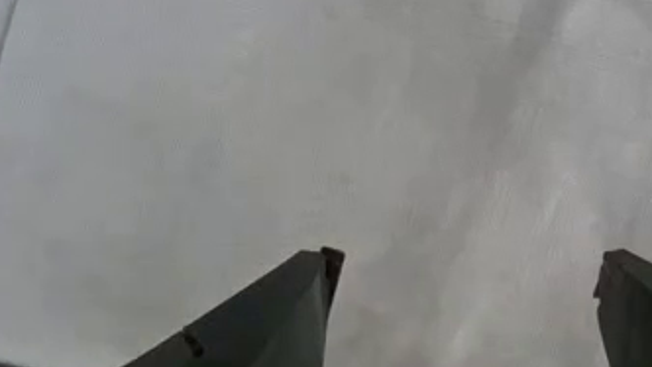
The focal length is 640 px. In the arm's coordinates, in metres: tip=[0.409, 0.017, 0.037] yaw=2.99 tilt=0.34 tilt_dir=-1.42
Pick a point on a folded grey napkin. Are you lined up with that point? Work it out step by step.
Folded grey napkin: pixel (440, 161)
Where the gripper would land: (481, 249)
Gap right in the picture ≈ -0.010 m
Gap up in the picture ≈ 0.020 m
Picture right, in the arm's axes = (cos(yaw), sin(yaw)) = (cos(2.99), sin(2.99)) = (-0.989, 0.151)
Picture up, in the arm's axes = (-sin(yaw), cos(yaw)) = (-0.151, -0.989)
Move = gap right × picture right + gap up × picture up = -0.010 × (-0.989, 0.151) + 0.020 × (-0.151, -0.989) = (0.007, -0.021) m
New position = tip + move = (0.409, 0.017) + (0.007, -0.021) = (0.416, -0.004) m
Distance to move = √(0.007² + (-0.021)²) = 0.022 m
Lined up (within 0.02 m)? 0.022 ≥ 0.02, so no
